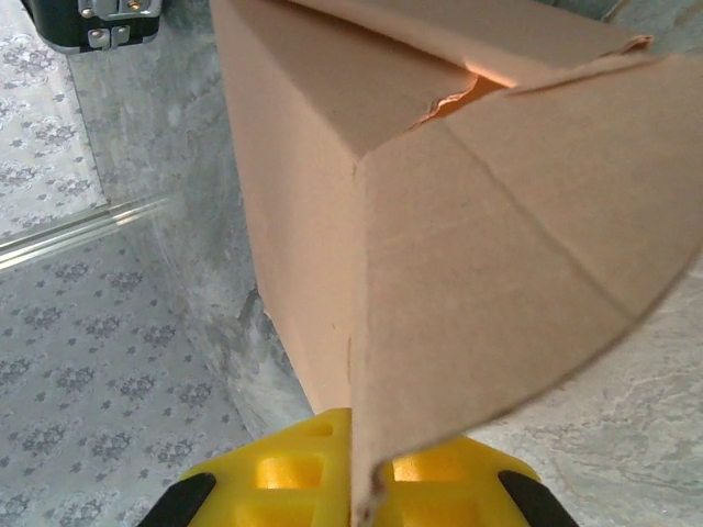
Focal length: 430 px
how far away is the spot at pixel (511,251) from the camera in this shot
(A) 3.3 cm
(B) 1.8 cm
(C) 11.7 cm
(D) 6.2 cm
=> D
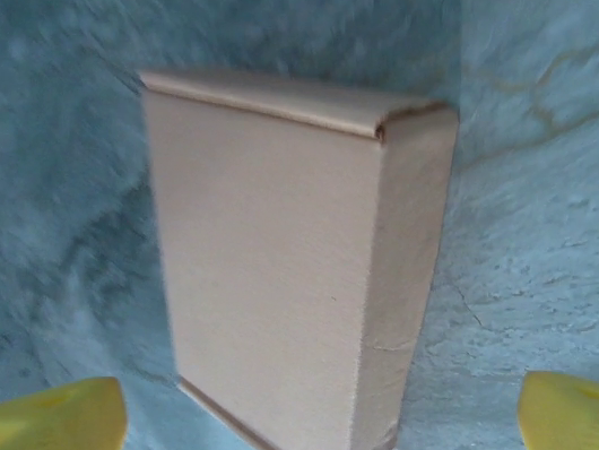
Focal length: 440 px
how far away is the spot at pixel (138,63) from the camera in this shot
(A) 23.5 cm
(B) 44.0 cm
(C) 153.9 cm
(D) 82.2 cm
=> A
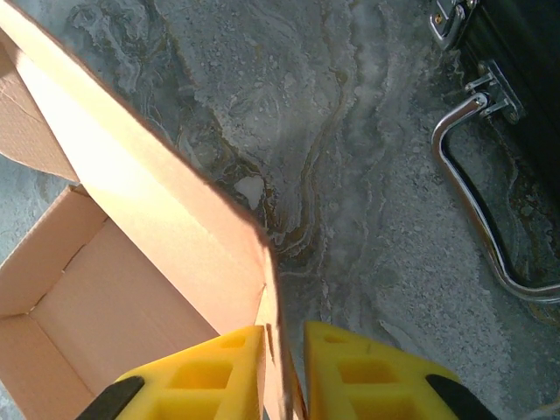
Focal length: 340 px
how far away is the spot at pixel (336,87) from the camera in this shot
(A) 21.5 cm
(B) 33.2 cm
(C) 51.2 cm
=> A
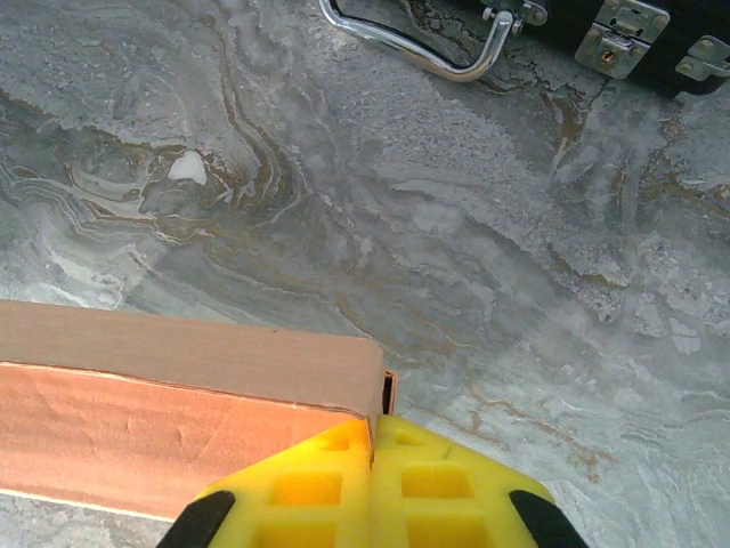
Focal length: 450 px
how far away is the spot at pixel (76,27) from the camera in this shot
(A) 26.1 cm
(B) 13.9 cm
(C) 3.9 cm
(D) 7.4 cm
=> A
